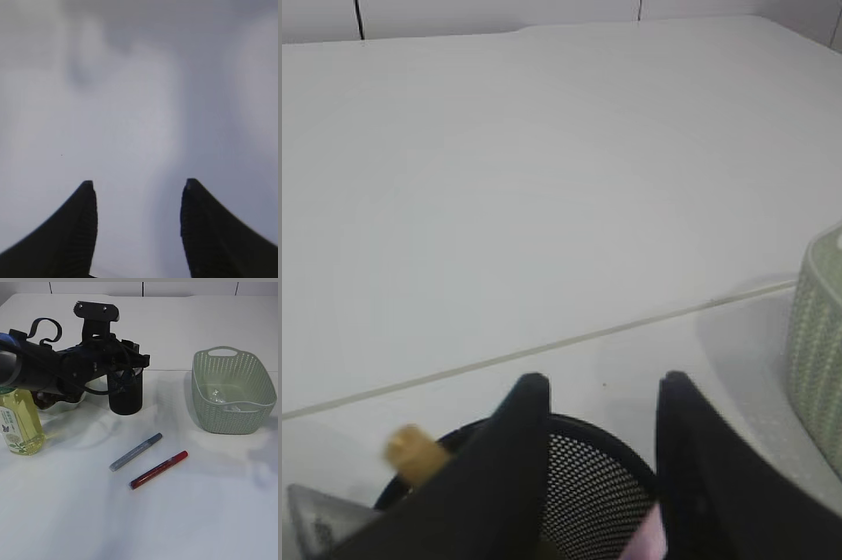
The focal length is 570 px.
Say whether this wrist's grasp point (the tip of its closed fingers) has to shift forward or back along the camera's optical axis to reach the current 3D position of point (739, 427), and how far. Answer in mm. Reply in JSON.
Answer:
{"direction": "forward", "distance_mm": 185}

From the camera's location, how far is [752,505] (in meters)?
0.07

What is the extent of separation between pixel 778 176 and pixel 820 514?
1.612ft

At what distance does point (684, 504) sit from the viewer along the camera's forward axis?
9.4 cm

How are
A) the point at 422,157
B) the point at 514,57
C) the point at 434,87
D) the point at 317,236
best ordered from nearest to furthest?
the point at 317,236, the point at 422,157, the point at 434,87, the point at 514,57

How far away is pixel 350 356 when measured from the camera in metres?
0.33

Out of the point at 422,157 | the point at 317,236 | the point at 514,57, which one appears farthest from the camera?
the point at 514,57

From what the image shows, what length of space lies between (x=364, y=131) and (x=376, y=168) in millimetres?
73

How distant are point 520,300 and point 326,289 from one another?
0.404 feet

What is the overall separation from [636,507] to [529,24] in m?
0.78

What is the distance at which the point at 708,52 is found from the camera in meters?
0.77

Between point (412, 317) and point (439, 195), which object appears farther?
point (439, 195)

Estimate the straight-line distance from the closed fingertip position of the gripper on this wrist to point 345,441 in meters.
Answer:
0.21

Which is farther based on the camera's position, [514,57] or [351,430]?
[514,57]

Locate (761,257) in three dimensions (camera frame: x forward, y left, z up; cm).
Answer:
(42.1, -14.8, 1.7)

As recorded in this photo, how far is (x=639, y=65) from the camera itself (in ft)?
2.36

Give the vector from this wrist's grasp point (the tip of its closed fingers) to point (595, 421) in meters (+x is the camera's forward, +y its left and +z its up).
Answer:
(0.184, -0.009, -0.047)

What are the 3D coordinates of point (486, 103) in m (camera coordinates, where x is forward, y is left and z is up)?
(0.609, 0.079, 0.187)

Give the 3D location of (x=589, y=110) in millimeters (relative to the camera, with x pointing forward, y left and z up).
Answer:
(609, -29, 182)

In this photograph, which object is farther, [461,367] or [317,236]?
[317,236]

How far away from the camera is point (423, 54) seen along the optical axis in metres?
0.71

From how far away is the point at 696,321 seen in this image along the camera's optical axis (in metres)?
0.37

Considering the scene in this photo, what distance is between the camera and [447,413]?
0.31 meters

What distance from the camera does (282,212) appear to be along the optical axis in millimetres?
438

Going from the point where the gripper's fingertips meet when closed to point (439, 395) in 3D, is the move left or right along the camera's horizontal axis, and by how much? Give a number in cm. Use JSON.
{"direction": "left", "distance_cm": 7.5}

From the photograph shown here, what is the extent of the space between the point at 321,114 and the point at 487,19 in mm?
329

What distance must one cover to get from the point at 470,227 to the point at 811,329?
0.26 metres
